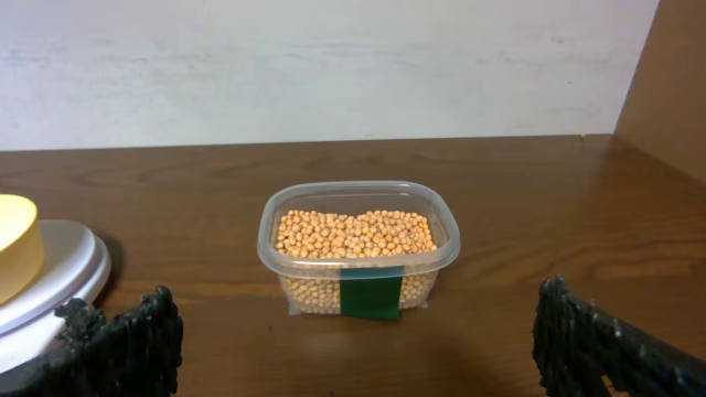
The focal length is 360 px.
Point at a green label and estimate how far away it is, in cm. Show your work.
Position in the image: (368, 293)
Endpoints: (341, 292), (399, 292)
Size in pixels = 399 - 341 = 58 px
Physical size ≈ 4.5 cm
Depth = focal length × physical size / size in pixels = 360 × 4.5 / 58 = 27.9 cm
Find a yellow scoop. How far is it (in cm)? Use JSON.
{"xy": [20, 236], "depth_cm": 25.5}
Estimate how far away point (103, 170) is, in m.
0.534
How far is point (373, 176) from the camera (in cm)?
50.9
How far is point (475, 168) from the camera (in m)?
0.530
